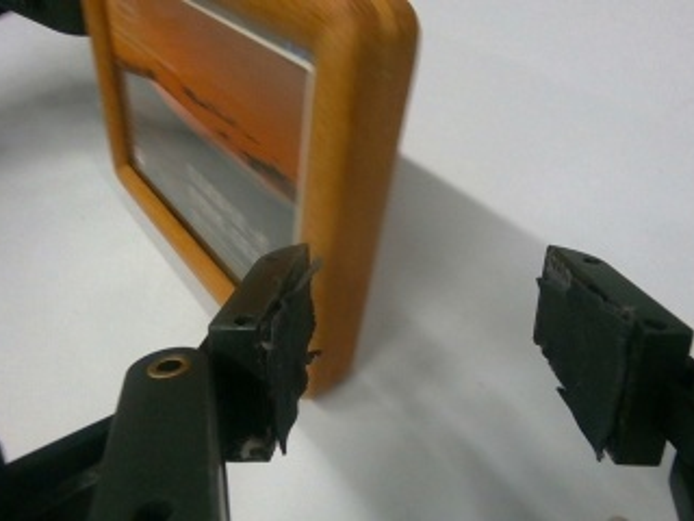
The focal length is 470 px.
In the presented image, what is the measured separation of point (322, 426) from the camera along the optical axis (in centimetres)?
15.9

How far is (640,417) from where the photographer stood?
0.07 meters

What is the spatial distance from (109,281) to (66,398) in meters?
0.06

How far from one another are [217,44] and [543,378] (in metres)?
0.14

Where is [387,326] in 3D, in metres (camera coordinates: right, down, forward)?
(0.015, 0.025, 0.177)

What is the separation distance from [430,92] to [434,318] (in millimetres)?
144

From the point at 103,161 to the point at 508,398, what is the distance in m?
0.26

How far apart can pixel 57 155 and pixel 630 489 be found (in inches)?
13.08

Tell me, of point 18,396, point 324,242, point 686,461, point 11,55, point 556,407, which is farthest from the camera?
point 11,55

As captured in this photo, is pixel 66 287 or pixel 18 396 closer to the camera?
pixel 18 396

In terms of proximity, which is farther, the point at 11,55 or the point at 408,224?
the point at 11,55

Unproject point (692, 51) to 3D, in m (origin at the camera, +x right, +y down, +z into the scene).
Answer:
(0.184, -0.112, 0.237)

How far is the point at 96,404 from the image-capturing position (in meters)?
0.18

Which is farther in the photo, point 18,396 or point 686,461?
point 18,396

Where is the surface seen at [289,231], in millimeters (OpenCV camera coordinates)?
(-15, -8, 129)

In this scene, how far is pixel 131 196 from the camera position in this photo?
234 mm

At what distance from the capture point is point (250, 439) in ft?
0.25

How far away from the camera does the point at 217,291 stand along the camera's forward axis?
18.5 cm

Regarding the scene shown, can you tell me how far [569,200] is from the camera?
0.637 feet

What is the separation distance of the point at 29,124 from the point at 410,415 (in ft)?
1.06

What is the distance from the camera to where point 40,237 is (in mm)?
252

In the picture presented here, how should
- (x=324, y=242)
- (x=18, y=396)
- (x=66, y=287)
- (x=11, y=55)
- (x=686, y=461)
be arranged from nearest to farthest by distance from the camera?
(x=686, y=461)
(x=324, y=242)
(x=18, y=396)
(x=66, y=287)
(x=11, y=55)

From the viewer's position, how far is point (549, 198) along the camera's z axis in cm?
19.7
